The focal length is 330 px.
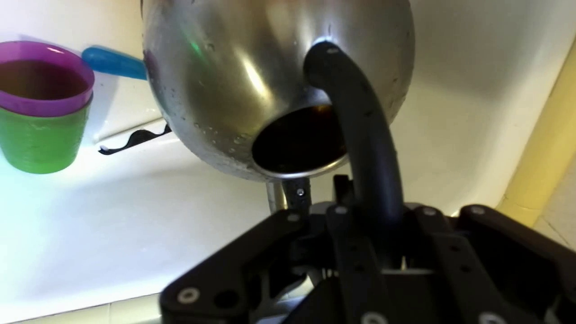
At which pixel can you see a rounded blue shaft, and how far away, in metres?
[114,62], 0.302 metres

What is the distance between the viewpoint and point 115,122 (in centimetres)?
34.1

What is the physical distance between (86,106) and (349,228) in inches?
10.80

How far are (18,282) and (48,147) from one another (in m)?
0.123

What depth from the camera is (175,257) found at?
0.299 metres

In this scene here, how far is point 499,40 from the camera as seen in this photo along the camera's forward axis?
208 mm

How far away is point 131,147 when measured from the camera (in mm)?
354

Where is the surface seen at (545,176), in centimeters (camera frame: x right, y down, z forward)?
(18.4, 0.9, 23.9)

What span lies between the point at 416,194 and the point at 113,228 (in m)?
0.290

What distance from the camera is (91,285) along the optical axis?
0.946ft

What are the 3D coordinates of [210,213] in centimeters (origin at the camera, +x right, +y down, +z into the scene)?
(-7.8, 4.9, 32.4)

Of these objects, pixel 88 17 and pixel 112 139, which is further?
pixel 112 139

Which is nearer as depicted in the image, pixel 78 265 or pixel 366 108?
pixel 366 108

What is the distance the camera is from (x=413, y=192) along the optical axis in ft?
0.989

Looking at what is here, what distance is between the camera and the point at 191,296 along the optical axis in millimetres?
84

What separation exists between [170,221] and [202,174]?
2.36 inches

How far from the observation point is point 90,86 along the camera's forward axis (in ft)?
0.931

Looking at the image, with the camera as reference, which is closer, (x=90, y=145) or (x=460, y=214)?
(x=460, y=214)
